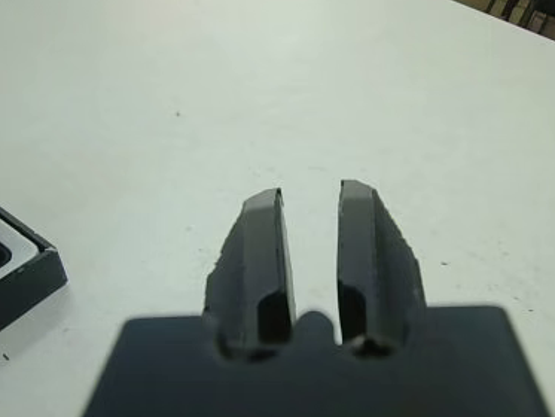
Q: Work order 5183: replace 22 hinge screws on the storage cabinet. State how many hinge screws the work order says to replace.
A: 22 screws
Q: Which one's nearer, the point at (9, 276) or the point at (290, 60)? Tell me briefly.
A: Closer: the point at (9, 276)
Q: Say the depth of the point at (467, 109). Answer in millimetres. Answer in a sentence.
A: It's roughly 335mm from the lens.
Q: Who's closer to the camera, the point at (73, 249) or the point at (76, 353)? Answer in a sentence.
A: Pretty sure it's the point at (76, 353).
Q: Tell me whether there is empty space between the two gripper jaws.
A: Yes, there is a gap with nothing held between the jaws.
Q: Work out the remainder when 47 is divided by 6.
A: The remainder is 5, since 6 times 7 is 42.
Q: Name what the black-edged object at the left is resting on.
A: The pale, flat surface
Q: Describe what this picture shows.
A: A dark two-jawed gripper is held over a mostly bare, pale surface, with part of a black-edged object visible at the left.
